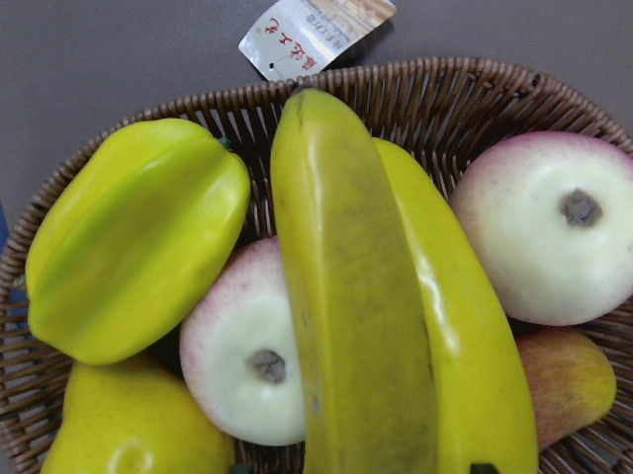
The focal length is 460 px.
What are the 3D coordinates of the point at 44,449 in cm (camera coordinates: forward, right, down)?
(19.7, -11.9, 9.3)

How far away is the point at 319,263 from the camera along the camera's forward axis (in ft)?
0.429

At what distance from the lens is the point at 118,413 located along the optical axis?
170mm

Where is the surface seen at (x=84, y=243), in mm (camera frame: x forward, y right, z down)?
(153, -78, 3)

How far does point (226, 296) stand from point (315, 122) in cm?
6.9

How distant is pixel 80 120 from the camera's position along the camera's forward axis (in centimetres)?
22.9

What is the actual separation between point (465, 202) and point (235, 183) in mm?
92

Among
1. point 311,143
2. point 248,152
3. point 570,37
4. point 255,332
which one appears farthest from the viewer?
point 570,37

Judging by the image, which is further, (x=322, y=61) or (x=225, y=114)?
(x=322, y=61)

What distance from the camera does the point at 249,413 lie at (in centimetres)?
16.3

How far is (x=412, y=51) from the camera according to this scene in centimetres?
23.8

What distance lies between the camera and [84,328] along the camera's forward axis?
0.546ft

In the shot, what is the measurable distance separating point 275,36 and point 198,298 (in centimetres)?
13.8

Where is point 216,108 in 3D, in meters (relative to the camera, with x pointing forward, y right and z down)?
(0.191, -0.043, -0.053)

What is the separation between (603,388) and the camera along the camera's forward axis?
19.8 cm

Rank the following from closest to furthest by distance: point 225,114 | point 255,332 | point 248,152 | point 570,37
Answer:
point 255,332 → point 225,114 → point 248,152 → point 570,37

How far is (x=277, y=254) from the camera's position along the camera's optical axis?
0.573 feet

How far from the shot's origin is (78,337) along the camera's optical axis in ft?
0.552

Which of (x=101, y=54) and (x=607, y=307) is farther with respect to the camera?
(x=101, y=54)

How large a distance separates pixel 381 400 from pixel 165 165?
0.103 meters

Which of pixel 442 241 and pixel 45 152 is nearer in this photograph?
pixel 442 241

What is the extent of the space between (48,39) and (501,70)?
0.216 meters

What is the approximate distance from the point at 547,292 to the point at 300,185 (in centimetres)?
10.3
